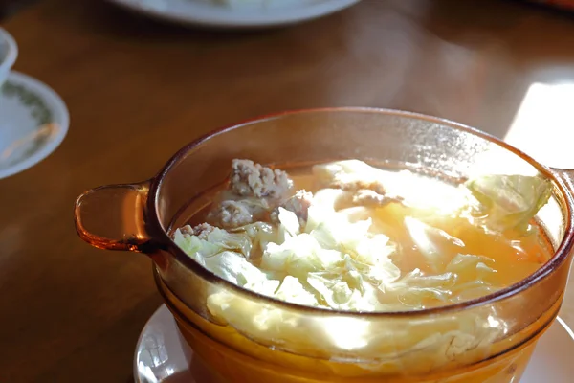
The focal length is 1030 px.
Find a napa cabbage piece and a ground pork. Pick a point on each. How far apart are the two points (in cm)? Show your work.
Napa cabbage piece: at (510, 199), depth ≈ 36.3 cm
Ground pork: at (258, 180), depth ≈ 37.4 cm
Difference in the image plane ≈ 8.9 cm
Depth difference = 37.4 − 36.3 = 1.1 cm
Straight-line distance = √(difference in the image plane² + depth difference²) = √(8.9² + 1.1²) = 9.0 cm
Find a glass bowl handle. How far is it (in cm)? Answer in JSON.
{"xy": [115, 217], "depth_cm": 33.0}
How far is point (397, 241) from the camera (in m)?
0.352
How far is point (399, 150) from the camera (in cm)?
40.4
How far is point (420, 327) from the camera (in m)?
0.291
